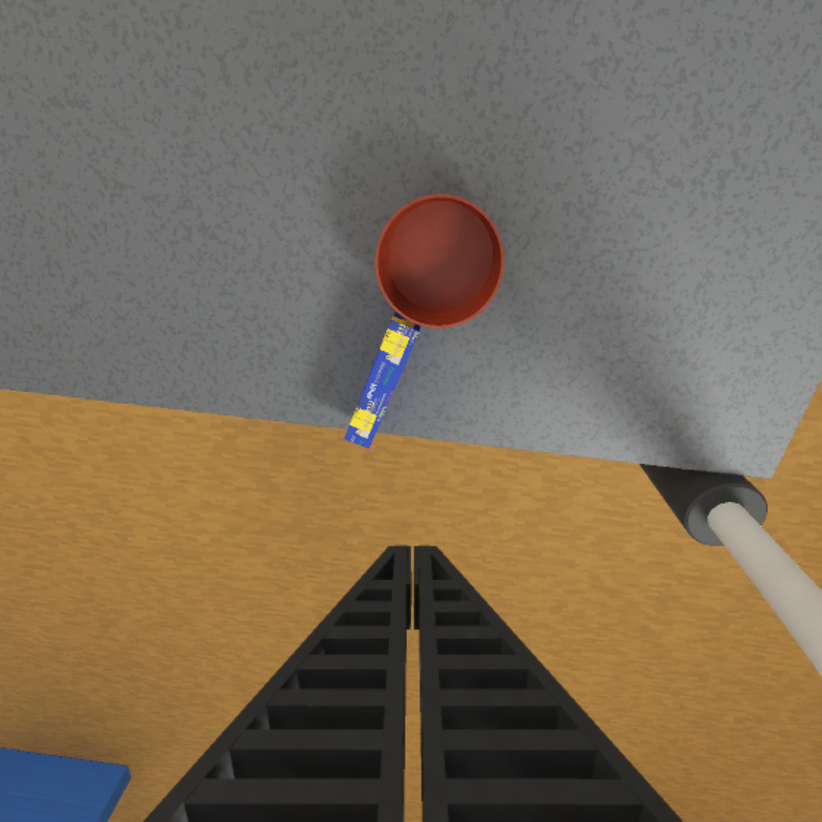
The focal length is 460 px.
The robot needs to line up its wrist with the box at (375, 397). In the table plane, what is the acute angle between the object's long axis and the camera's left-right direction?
68°.
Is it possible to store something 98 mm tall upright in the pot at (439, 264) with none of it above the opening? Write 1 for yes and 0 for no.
0
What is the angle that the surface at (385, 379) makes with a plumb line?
90°.
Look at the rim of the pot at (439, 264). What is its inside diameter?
110 mm.
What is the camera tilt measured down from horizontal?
65°.
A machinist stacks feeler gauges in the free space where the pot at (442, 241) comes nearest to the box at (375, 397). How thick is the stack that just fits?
5 mm.
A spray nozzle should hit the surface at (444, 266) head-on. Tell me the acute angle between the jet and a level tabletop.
90°.
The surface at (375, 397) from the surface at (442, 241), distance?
166 mm.
